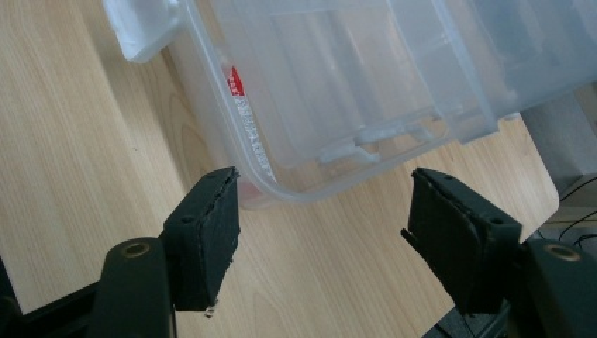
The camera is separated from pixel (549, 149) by 169cm.
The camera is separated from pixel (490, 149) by 41cm.
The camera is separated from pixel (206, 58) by 16cm.
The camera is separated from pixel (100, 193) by 21cm.
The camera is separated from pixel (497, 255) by 7cm.
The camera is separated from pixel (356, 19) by 33cm.
